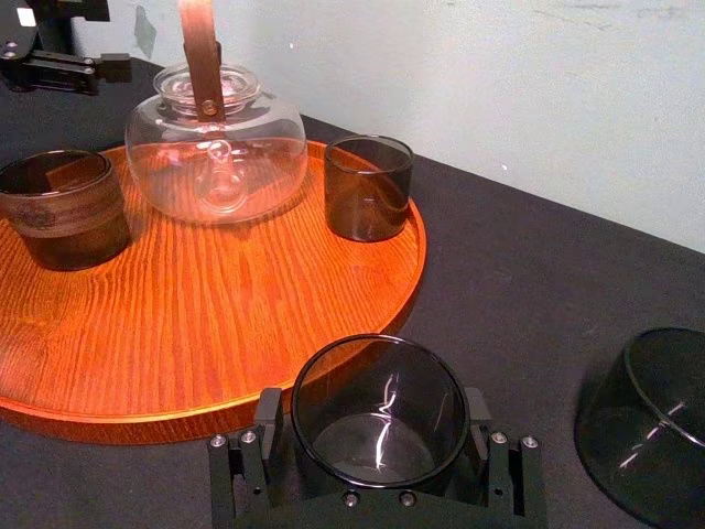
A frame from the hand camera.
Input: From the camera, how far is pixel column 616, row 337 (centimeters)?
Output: 26.4
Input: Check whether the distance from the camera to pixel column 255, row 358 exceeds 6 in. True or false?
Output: true
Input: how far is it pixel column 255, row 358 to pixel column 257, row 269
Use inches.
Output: 3.1
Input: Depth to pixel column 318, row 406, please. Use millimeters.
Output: 189
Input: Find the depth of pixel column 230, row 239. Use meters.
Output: 0.327
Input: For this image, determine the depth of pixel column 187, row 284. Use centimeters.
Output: 28.6
